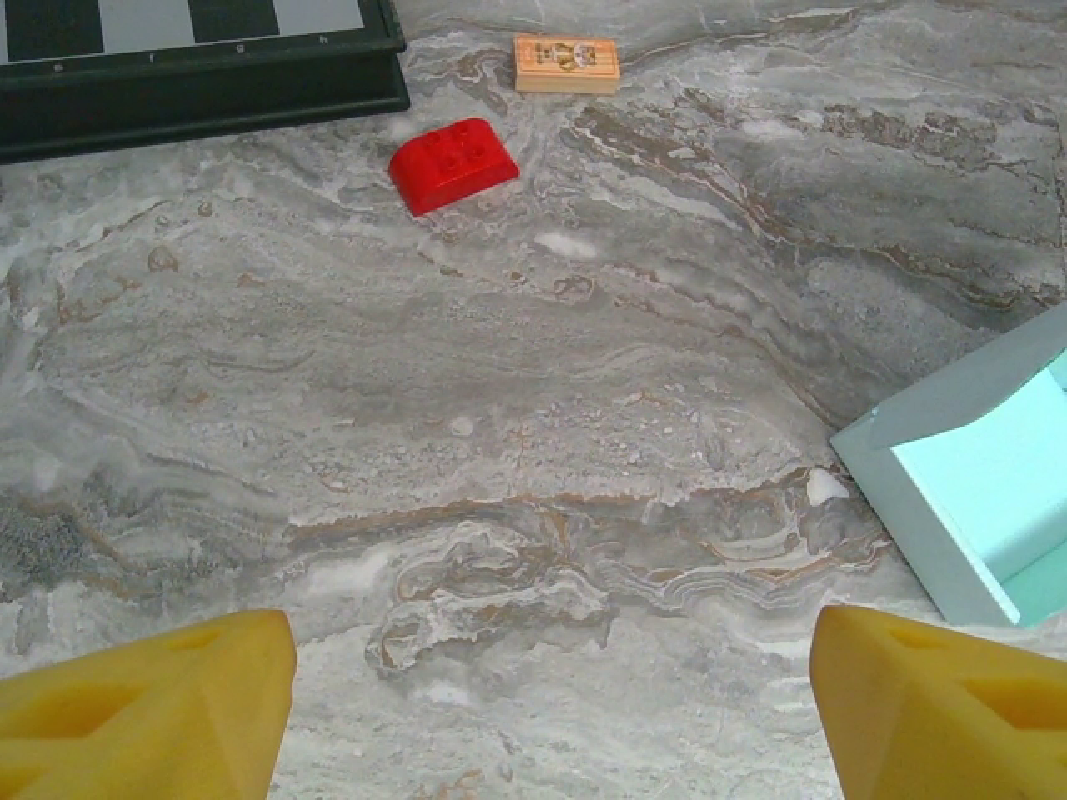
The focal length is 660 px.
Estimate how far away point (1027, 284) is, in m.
0.38
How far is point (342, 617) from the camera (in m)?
0.27
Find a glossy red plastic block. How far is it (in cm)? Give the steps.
Position in the image: (454, 162)
Edge pixels: (398, 184), (500, 144)
Size in pixels = sqrt((500 - 398)^2 + (184 - 144)^2) = 110 px
Actual size ≈ 5.8 cm
Depth = focal length * actual size / size in pixels = 660 * 5.8 / 110 = 34.8 cm
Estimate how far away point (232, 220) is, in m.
0.33
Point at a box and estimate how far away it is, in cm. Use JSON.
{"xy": [957, 459], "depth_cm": 33.3}
